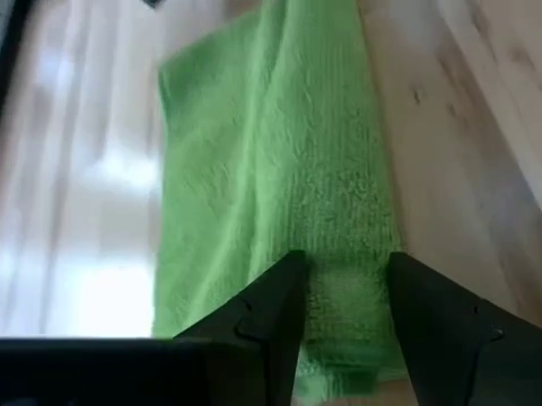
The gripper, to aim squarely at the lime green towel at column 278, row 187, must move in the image up.
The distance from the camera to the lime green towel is 5 in.
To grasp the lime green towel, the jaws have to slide left.
